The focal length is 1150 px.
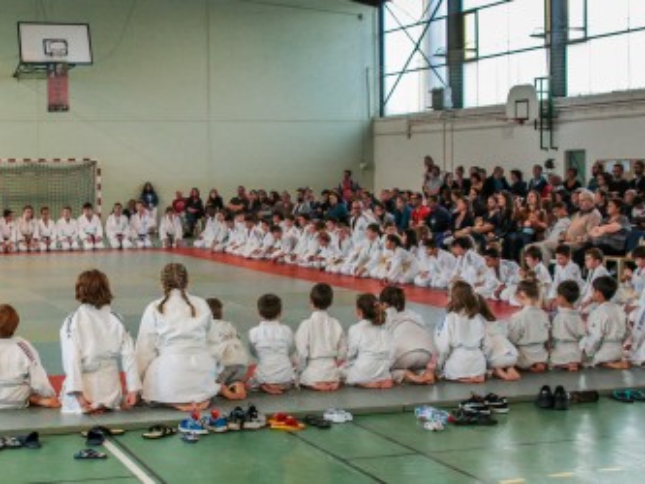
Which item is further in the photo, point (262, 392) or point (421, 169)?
point (421, 169)

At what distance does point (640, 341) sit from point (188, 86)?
21.0m

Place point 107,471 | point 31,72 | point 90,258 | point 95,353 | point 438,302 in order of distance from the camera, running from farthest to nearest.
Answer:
point 31,72 > point 90,258 > point 438,302 > point 95,353 > point 107,471

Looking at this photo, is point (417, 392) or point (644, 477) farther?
point (417, 392)

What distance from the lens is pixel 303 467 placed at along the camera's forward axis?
23.2 ft

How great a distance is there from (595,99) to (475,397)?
14930 millimetres

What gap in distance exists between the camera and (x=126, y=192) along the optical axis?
29531mm

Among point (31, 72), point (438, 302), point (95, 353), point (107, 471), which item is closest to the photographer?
point (107, 471)

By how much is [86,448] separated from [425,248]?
37.2 feet

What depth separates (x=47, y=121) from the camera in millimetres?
28464

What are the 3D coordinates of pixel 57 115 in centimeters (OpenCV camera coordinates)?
(-666, -319, 2854)

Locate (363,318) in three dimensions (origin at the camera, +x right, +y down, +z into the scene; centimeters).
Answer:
(33, 63, 954)

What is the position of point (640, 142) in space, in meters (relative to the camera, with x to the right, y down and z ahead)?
(5.86, -1.85, 21.77)

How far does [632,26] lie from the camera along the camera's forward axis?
861 inches

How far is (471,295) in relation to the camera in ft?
32.0

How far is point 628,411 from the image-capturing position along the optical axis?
8.85m

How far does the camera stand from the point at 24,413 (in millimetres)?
8213

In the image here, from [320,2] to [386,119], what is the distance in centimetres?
372

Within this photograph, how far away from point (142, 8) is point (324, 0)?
5108mm

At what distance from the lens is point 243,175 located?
30.8 metres

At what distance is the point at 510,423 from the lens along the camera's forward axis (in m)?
8.41

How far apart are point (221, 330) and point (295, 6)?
23.2m

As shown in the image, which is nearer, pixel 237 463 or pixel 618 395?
pixel 237 463
